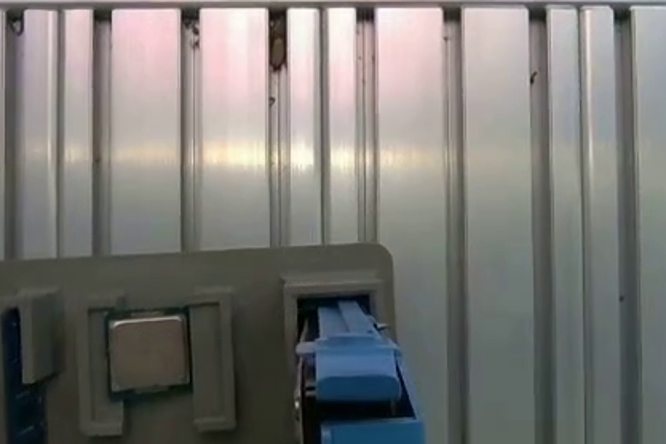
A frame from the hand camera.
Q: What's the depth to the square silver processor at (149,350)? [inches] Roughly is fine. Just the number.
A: 10
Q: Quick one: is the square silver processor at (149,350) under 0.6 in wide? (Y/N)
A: N
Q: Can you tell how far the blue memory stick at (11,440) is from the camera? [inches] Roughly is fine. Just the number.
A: 10
